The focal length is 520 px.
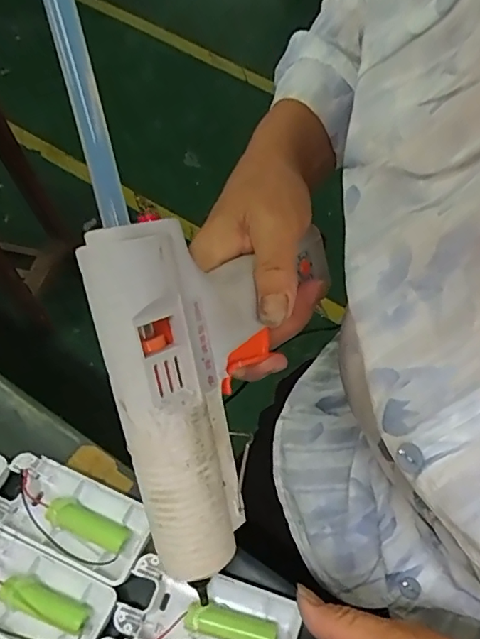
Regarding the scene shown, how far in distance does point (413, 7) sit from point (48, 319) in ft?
3.299

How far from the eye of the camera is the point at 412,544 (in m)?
0.314

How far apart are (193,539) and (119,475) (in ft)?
0.314

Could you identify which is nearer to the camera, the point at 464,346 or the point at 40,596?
the point at 464,346

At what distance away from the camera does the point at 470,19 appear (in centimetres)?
23.5

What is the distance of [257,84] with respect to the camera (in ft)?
5.835

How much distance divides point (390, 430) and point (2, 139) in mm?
1028

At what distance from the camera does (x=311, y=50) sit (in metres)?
0.357

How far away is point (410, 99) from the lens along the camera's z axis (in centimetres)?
25.6

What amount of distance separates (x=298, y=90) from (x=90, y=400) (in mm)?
919

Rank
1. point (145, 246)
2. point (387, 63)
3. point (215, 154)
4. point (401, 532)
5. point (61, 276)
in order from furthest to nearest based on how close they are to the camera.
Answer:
point (215, 154) → point (61, 276) → point (401, 532) → point (387, 63) → point (145, 246)

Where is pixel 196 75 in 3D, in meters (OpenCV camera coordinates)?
(-0.123, -0.705, 1.618)

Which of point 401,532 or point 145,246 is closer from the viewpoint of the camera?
point 145,246

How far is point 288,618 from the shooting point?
0.881ft

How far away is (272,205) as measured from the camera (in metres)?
0.277

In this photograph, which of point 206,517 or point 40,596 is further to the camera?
point 40,596

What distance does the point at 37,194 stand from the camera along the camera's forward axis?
49.40 inches

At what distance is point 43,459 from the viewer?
31.3 cm

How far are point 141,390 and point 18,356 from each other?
3.143 feet

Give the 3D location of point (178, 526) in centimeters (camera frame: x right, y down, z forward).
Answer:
(-2.9, 9.9, 23.8)

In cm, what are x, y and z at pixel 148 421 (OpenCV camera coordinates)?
(-4.0, 4.6, 22.7)

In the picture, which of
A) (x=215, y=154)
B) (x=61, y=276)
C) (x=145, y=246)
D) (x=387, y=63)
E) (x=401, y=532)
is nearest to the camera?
(x=145, y=246)

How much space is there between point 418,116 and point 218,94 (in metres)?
1.580
